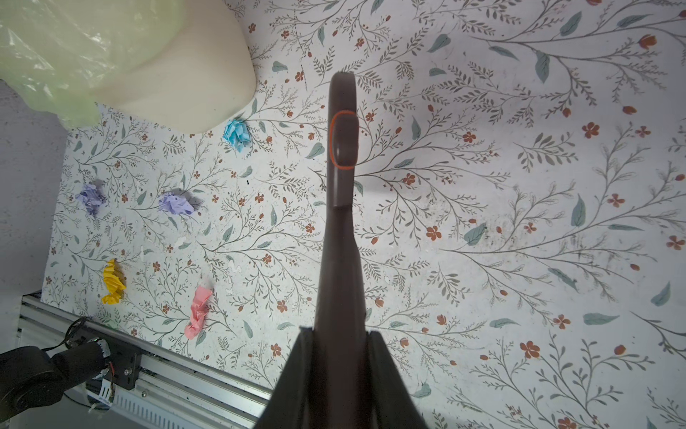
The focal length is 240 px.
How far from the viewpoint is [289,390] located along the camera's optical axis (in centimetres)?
6.5

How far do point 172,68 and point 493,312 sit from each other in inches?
19.22

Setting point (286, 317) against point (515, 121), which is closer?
point (515, 121)

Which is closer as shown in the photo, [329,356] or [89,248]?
[329,356]

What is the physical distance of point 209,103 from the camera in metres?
0.378

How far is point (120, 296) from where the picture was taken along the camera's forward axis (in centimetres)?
47.9

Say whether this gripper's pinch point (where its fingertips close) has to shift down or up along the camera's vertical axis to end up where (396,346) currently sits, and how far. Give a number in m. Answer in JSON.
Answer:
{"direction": "down", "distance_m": 0.123}

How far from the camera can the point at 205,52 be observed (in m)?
0.312

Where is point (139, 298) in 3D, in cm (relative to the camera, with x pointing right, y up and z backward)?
(-39.5, -16.5, -47.0)

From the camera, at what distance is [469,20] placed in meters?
0.328

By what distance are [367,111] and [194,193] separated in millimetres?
344

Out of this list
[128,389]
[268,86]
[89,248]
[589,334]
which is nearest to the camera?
[589,334]

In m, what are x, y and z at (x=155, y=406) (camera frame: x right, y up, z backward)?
(-0.338, -0.337, -0.436)

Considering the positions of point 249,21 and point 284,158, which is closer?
point 284,158

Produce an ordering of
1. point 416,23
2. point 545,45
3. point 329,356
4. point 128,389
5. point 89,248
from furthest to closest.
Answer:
point 89,248, point 128,389, point 416,23, point 545,45, point 329,356

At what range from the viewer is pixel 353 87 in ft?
0.505

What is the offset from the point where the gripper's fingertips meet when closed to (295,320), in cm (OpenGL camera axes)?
(-6.9, -11.0, -27.5)

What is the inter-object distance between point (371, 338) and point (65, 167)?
0.842m

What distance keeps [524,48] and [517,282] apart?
27.6cm

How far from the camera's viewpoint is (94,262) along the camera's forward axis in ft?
1.700

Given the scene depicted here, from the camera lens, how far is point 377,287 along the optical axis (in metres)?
0.337

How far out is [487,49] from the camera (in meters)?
0.318

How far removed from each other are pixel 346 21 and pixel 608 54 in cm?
34.0

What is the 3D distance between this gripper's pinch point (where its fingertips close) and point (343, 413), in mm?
28

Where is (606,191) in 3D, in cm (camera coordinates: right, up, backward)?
(30.0, 1.8, -27.0)

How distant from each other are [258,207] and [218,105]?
0.551 feet

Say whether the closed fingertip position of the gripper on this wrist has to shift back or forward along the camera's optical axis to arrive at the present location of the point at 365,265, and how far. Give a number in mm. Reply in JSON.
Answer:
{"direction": "forward", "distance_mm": 251}
